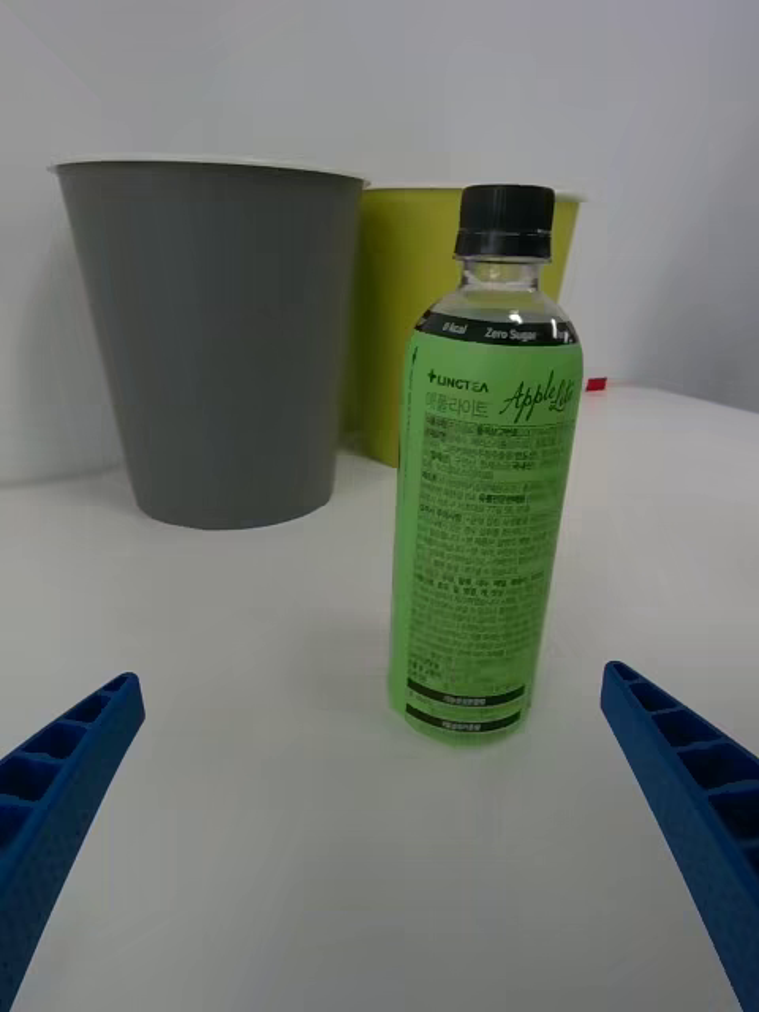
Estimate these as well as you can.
<question>How long is the PET bottle near (484, 475) in actual size? Report lengths in mm. Answer in JSON.</question>
<answer>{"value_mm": 198}</answer>
<question>What's the PET bottle near (484, 475)'s width? Report lengths in mm. Answer in JSON.</question>
<answer>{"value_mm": 59}</answer>
<question>How far is the PET bottle near (484, 475) from me, looking through this camera? Report lengths in mm. Answer in JSON.</question>
<answer>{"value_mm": 202}</answer>
